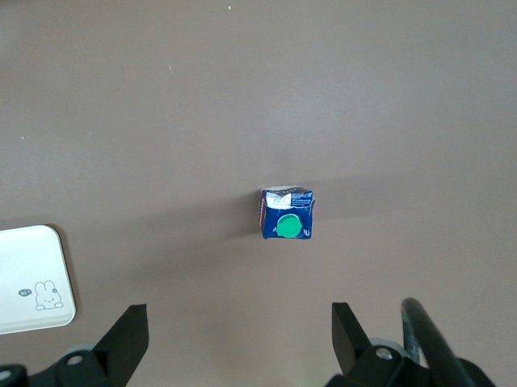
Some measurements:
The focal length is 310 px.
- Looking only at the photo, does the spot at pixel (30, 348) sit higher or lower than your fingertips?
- Lower
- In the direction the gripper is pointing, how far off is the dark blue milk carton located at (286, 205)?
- 26.2 cm
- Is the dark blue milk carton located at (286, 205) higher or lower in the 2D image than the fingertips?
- Higher
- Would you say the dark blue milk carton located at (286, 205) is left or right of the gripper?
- Right
